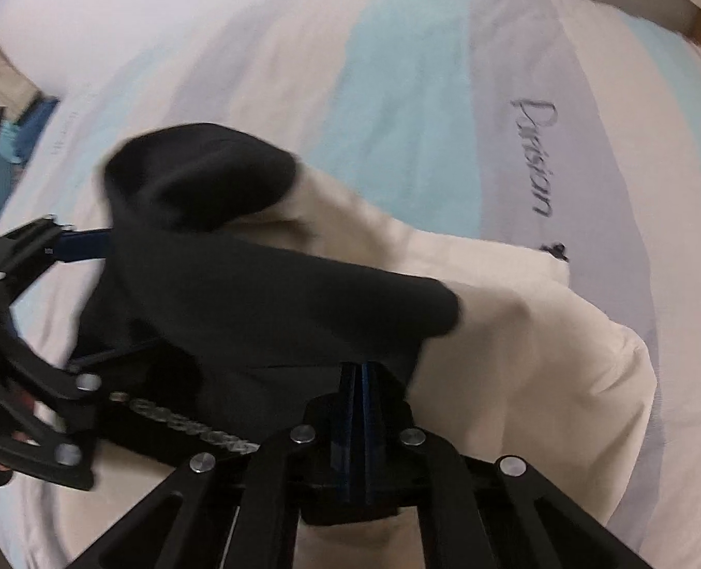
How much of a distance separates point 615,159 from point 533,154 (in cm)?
10.0

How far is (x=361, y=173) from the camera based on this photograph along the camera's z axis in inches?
10.38

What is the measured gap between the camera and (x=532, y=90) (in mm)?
272

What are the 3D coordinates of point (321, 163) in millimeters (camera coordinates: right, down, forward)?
(-27, -110, 273)

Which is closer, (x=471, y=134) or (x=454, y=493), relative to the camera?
(x=454, y=493)

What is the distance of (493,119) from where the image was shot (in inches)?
10.71

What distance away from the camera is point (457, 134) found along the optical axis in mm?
274

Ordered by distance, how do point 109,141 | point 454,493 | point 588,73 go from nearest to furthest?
point 454,493 → point 588,73 → point 109,141

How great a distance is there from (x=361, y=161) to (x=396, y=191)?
0.046m

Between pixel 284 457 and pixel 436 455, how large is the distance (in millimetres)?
38

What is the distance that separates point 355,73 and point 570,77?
0.275 meters

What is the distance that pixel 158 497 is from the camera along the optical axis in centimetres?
5.0

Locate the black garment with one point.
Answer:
[232,289]

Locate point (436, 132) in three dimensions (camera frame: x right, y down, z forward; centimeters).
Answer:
(8.3, -15.1, 28.0)

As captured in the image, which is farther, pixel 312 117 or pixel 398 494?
pixel 312 117

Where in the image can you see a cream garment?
(527, 351)

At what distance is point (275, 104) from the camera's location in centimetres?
31.5

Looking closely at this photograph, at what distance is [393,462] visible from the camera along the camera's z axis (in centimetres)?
7.1

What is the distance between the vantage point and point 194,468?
0.062 metres
